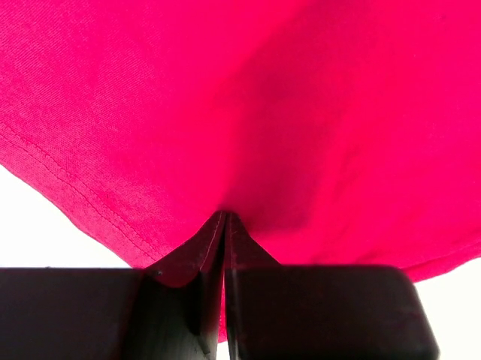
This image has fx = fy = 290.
The horizontal offset in the image from the tool tip to the red cloth at (318, 119) is four centimetres to the right.
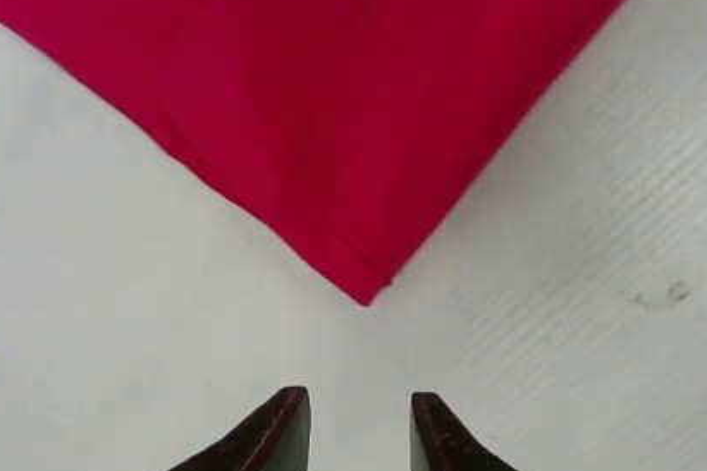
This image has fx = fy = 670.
The horizontal offset in the image from the tool tip to the red cloth at (334, 61) is one centimetre to the left.
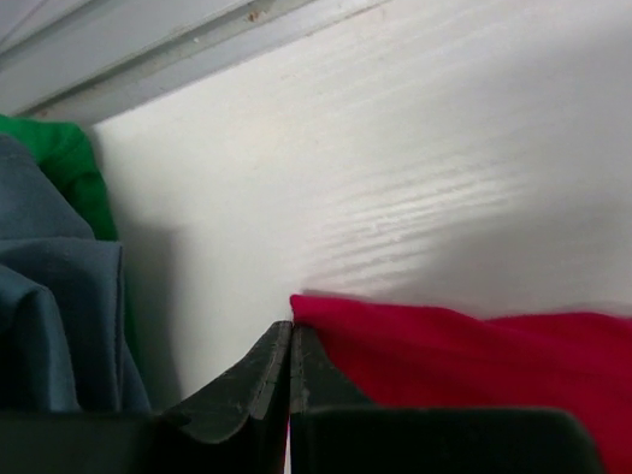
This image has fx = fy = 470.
The horizontal offset in the image from the tool tip to the red cloth at (624, 373) is eight centimetres to the right.
